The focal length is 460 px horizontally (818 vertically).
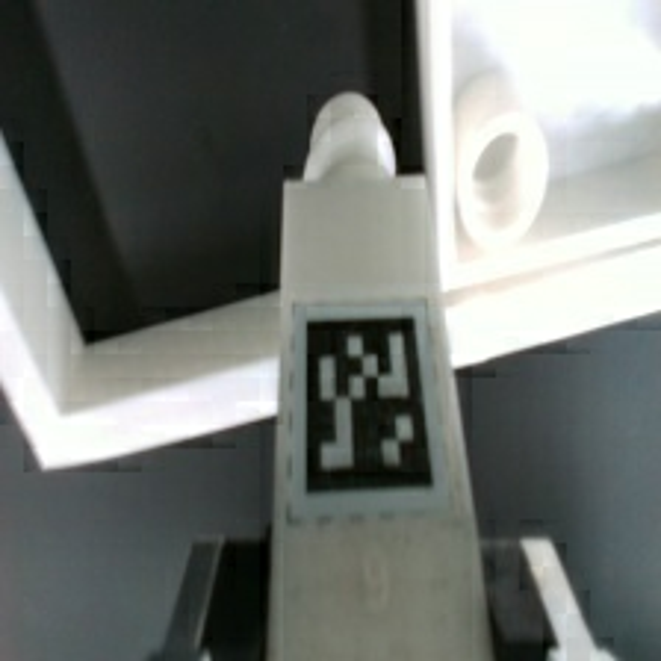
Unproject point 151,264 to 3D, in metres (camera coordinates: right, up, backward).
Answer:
(-0.089, 0.017, -0.227)

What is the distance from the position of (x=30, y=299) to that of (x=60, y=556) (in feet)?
0.471

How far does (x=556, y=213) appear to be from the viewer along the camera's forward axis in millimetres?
200

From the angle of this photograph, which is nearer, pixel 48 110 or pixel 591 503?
pixel 48 110

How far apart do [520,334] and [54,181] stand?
211 mm

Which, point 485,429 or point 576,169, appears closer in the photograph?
point 576,169

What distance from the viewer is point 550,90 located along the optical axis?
19.4 cm

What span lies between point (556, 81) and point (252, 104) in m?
0.126

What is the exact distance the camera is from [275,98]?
19.6 cm

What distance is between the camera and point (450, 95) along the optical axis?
17.8 cm

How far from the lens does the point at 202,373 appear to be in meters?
0.216

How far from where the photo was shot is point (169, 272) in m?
0.229

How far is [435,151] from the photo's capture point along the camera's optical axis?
184mm

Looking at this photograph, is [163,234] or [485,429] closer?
[163,234]

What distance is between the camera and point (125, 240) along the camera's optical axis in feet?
0.726

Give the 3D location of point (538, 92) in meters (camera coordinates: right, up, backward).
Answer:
(0.084, 0.054, -0.194)

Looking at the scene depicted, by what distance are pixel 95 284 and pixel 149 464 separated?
78mm
